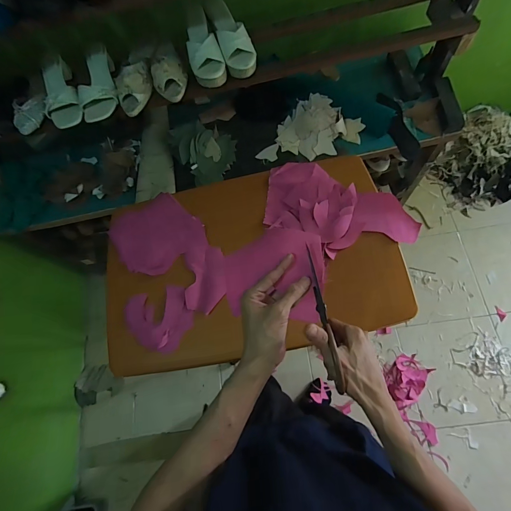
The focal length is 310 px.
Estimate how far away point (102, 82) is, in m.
0.79
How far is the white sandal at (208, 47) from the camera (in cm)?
79.6
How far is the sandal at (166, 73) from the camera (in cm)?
81.2
